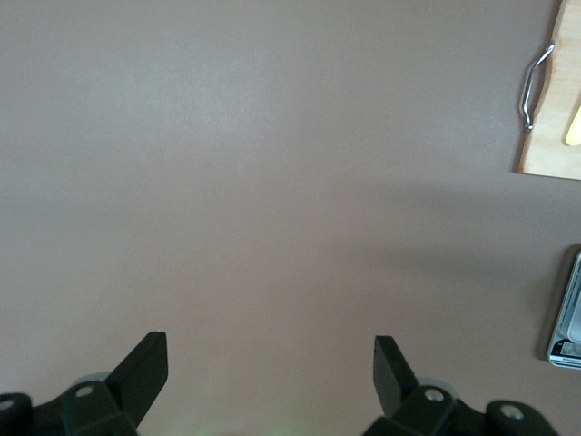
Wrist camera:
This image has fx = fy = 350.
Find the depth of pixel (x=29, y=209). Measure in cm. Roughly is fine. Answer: 59 cm
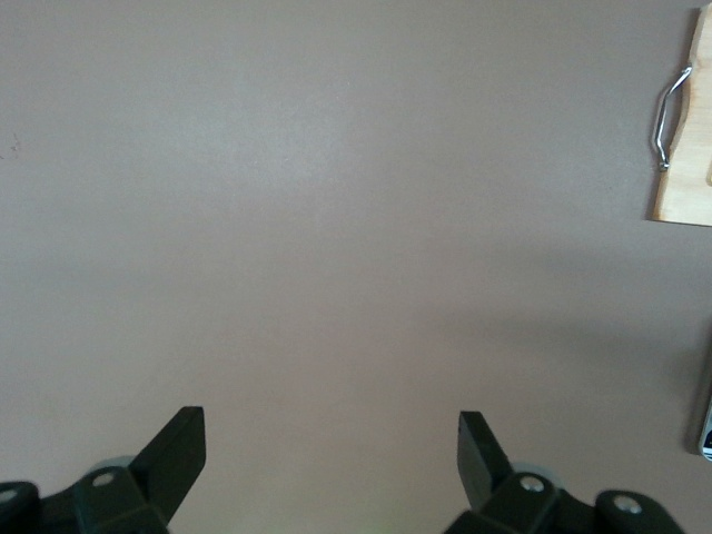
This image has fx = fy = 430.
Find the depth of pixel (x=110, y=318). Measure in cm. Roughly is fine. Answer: 64 cm
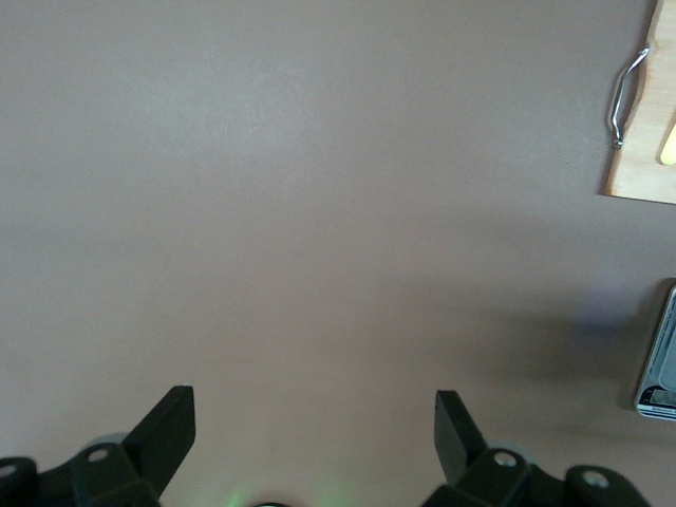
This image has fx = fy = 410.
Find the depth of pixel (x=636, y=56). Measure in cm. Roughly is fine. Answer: 49 cm
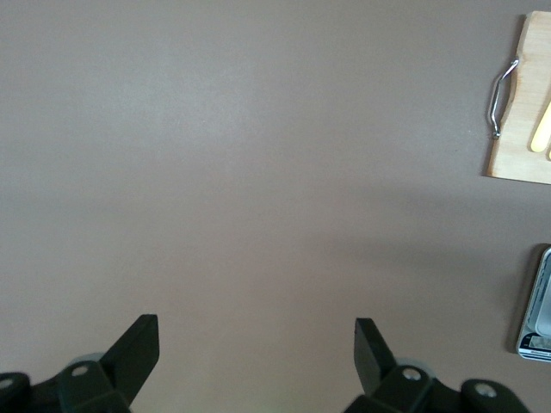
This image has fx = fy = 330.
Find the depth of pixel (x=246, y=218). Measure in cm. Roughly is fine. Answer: 57 cm
